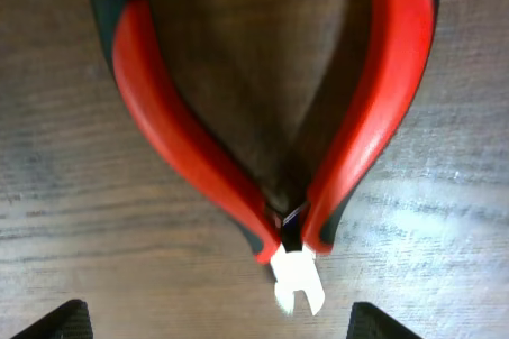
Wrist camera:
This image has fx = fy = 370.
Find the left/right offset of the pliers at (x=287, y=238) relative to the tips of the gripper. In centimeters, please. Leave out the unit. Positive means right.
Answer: 2.0
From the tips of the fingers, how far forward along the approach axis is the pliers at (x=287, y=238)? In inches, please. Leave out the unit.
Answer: 0.6
